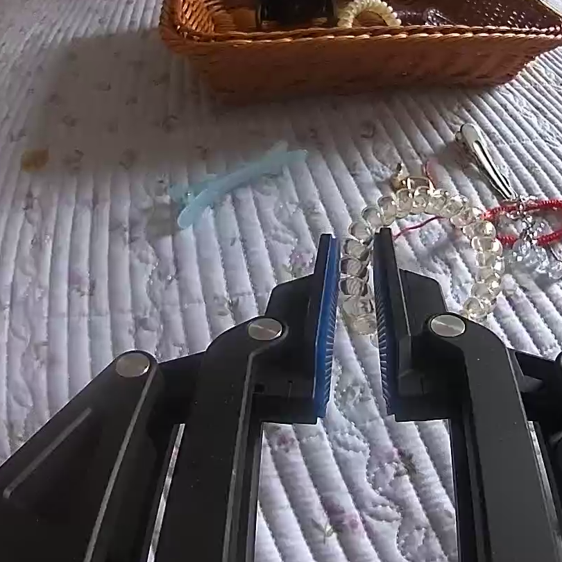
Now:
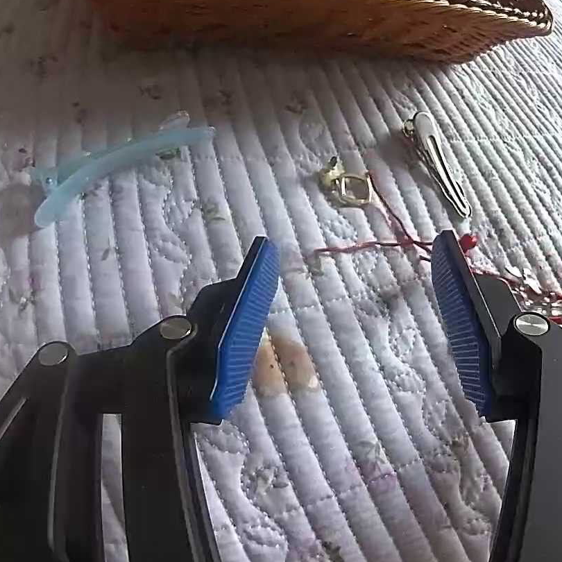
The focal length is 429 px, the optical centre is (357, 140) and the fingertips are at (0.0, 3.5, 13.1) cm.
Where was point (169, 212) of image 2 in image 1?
[279, 212]
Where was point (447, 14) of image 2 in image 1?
[475, 43]
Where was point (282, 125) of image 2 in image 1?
[358, 147]
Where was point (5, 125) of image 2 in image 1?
[145, 165]
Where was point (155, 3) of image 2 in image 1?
[252, 68]
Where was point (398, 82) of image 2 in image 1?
[449, 105]
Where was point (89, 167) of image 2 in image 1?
[214, 187]
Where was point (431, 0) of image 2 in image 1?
[457, 34]
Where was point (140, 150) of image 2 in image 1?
[251, 172]
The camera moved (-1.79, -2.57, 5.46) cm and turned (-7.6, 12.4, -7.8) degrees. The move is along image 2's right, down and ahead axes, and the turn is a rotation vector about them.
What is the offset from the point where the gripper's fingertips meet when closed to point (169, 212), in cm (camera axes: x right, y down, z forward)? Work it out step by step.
Same point in image 1: (279, 212)
Lens distortion: noticeable, but triangulation still works here
Without the rotation = (279, 212) rotated by (7.6, -12.4, 7.8) degrees = (173, 139)
Shift in y = 139 - 212 = -73 px
Pixels from centre = 139 - 140 = -1 px
Depth = (focal length · move down - pixels from centre · move ahead) / shift = (429 · (-2.57) - (-1) · 5.46) / (-73) = (-1102.53 - (-5.46)) / (-73) = -1097.07 / (-73) = 15.0 cm
Right of the camera ≈ -7.1 cm
Down from the camera ≈ 2.7 cm
Offset = (right, down, depth) - fingertips = (-7.1, 2.7, 15.0) - (0.0, 3.5, 13.1) = (-7.1, -0.8, 1.9) cm
Between the fingers? no
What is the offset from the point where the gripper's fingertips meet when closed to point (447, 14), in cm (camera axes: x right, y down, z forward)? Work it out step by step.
Same point in image 1: (475, 43)
Lens distortion: small
Without the rotation = (475, 43) rotated by (7.6, -12.4, 7.8) degrees = (398, -3)
Shift in x = 398 - 447 = -49 px
Pixels from centre = 398 - 357 = 41 px
Depth = (focal length · move right - pixels from centre · move ahead) / shift = (429 · (-1.79) - 41 · 5.46) / (-49) = (-767.91 - 223.86) / (-49) = -991.77 / (-49) = 20.2 cm
Right of the camera ≈ 4.4 cm
Down from the camera ≈ -6.2 cm
Offset = (right, down, depth) - fingertips = (4.4, -6.2, 20.2) - (0.0, 3.5, 13.1) = (4.4, -9.7, 7.1) cm
Between the fingers? no
